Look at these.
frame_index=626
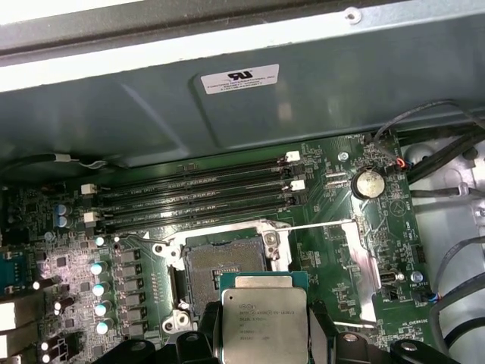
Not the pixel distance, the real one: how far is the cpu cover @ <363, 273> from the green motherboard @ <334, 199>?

Just about 56 millimeters.

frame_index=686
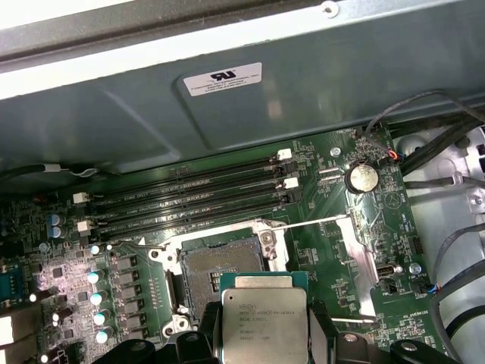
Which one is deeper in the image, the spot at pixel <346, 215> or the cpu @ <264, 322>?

I'd go with the spot at pixel <346, 215>.

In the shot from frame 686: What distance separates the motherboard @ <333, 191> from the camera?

It's roughly 221 millimeters from the lens.

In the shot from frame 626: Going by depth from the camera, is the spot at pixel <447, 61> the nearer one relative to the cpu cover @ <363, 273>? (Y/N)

Y

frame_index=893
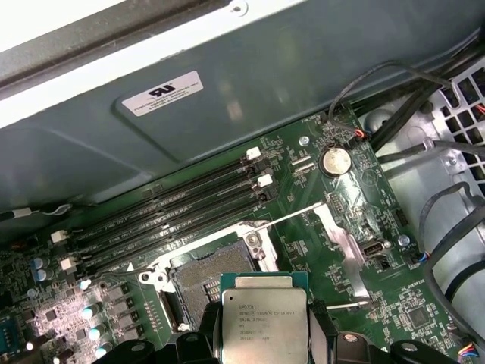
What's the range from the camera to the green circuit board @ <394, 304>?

It's roughly 209 millimeters from the lens.

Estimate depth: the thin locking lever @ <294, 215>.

About 217 millimeters from the camera.

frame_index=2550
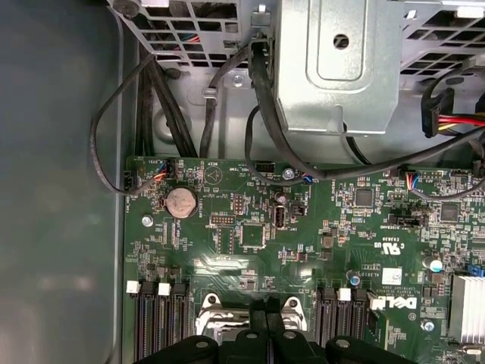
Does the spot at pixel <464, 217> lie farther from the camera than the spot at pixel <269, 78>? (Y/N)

Y

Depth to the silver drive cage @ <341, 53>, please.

Depth: 117 millimeters.

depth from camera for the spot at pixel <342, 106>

Roughly 119 millimeters from the viewpoint.

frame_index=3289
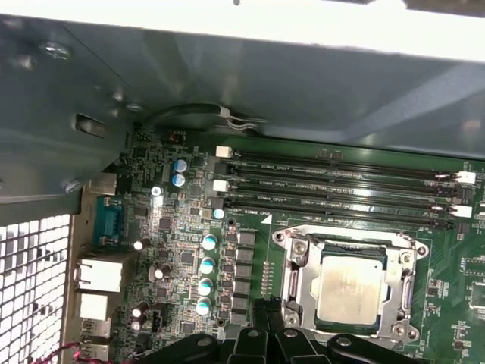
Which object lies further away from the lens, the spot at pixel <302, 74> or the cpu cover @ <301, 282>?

The farther one is the cpu cover @ <301, 282>.

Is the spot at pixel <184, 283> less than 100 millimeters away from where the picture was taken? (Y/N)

N

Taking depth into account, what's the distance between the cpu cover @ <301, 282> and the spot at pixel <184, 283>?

Roughly 76 millimeters.

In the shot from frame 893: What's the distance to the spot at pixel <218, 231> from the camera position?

218 millimeters or so.

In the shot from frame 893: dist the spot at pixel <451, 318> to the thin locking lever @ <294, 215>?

My estimate is 129 millimeters.

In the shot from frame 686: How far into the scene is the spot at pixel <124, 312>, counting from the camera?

Around 214 millimeters.

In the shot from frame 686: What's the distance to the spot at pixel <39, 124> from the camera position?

Somewhere near 126 millimeters.

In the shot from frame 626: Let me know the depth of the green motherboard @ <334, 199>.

Maybe 222 millimeters.

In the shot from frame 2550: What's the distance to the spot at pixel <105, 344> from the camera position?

Somewhere near 190 millimeters.

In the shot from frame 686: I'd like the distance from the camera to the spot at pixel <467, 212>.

Somewhere near 229 millimeters.

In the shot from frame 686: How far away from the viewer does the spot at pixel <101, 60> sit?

80 millimeters, roughly.

